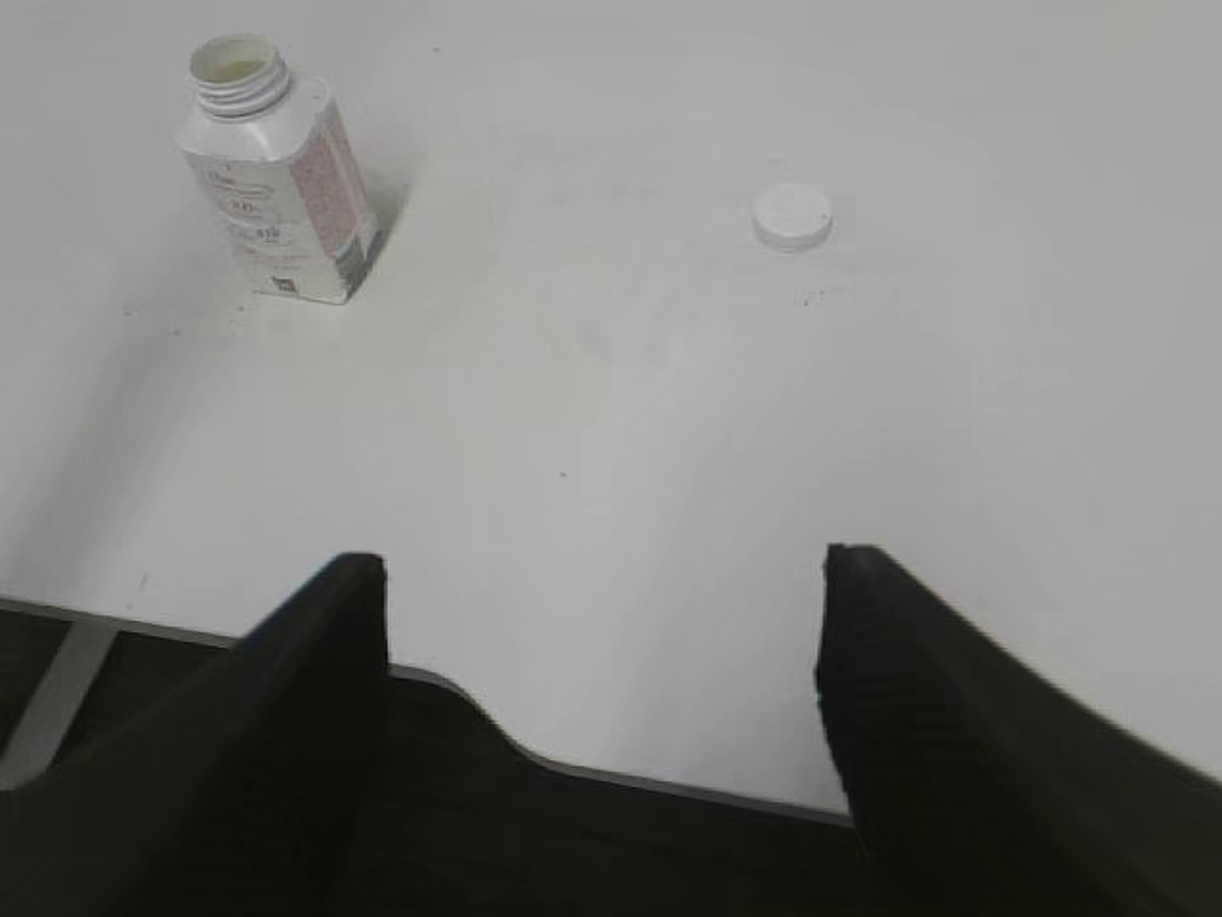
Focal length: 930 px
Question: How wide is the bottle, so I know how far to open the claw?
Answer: 6.5 cm

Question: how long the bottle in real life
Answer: 12.5 cm

